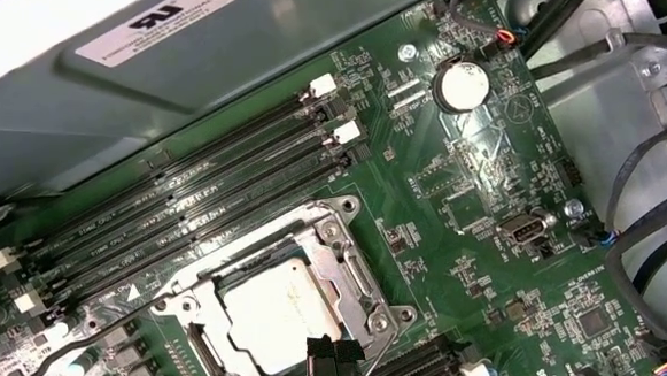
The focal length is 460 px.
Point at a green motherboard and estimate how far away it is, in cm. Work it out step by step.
Pixel: (471, 230)
Endpoints: (9, 224), (597, 223)
Apparent span = √((597 − 9)² + (224 − 223)²) = 588 px
Real span ≈ 25.9 cm
Depth = focal length × real span ÷ apparent span = 460 × 25.9 ÷ 588 = 20.3 cm
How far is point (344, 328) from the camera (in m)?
0.197
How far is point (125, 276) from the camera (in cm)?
19.9
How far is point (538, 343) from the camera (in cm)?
20.5
